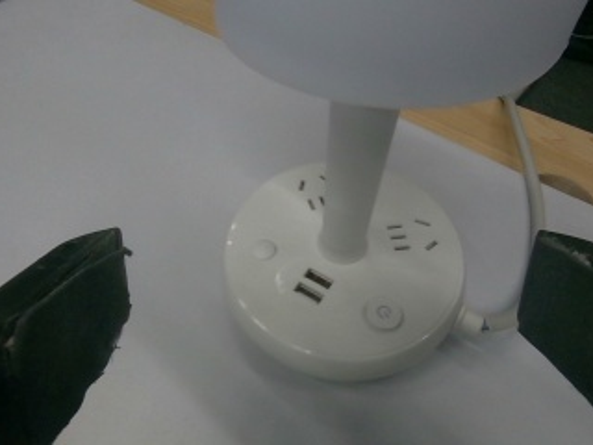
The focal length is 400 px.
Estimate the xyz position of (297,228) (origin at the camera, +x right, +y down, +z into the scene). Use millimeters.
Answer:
(0, 3, 202)

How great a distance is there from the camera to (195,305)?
0.687ft

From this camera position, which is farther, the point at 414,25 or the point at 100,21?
the point at 100,21

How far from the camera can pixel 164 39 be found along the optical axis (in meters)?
0.367

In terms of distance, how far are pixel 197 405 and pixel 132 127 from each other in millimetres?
207

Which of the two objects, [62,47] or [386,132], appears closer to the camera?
[386,132]

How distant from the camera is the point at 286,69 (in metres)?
0.085

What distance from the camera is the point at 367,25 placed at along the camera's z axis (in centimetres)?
7.3

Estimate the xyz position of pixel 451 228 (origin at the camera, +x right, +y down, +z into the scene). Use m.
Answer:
(0.077, 0.003, 0.204)

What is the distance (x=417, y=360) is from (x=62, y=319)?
15.0cm

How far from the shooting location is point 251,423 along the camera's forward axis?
176 millimetres

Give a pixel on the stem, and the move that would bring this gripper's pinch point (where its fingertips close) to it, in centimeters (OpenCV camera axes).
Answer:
(358,175), offset (1.8, -2.3, 3.4)

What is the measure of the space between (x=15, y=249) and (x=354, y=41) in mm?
239

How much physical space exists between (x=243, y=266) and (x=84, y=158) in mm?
163

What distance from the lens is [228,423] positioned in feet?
0.576

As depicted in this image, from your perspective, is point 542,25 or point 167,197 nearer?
point 542,25

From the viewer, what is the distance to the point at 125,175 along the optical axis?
0.870 feet

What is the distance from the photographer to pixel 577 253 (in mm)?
76
